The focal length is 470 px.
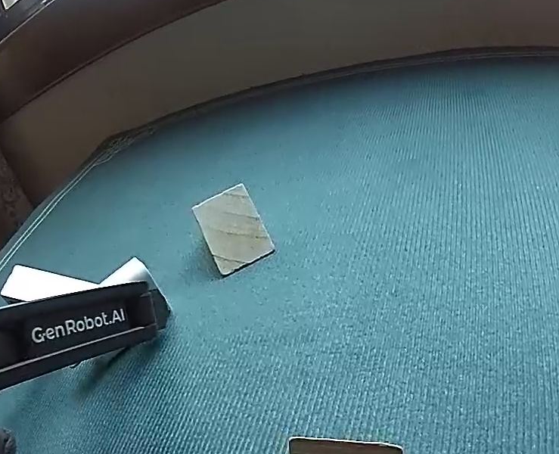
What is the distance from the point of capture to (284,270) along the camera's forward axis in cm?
22.1

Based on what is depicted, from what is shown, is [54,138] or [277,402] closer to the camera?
[277,402]

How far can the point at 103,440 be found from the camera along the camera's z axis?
0.173 m

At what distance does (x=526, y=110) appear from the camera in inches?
11.63

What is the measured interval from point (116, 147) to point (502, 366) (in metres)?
0.548

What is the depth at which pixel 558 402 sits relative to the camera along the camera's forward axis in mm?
116

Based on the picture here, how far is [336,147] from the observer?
0.324m

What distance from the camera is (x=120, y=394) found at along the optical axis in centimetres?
19.1

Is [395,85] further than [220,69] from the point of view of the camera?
No

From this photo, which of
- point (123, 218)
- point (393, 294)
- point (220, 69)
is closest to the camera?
point (393, 294)

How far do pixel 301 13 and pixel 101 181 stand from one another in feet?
0.904

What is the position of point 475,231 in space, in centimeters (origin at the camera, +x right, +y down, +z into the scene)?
(8.7, -0.1, 19.8)

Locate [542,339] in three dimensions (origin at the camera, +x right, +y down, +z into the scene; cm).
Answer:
(9.0, 3.5, 13.8)

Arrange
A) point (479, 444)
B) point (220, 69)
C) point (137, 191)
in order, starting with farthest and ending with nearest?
1. point (220, 69)
2. point (137, 191)
3. point (479, 444)

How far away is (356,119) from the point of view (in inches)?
14.14

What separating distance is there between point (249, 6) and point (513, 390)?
492mm

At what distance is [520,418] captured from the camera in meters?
0.117

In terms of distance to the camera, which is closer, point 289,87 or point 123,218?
point 123,218

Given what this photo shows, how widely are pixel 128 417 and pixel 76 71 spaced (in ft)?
1.818

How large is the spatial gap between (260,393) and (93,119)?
1.888 ft

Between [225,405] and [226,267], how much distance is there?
0.085 m

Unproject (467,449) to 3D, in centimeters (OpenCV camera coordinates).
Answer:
(5.4, 6.3, 11.6)

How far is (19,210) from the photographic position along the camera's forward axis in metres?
0.695
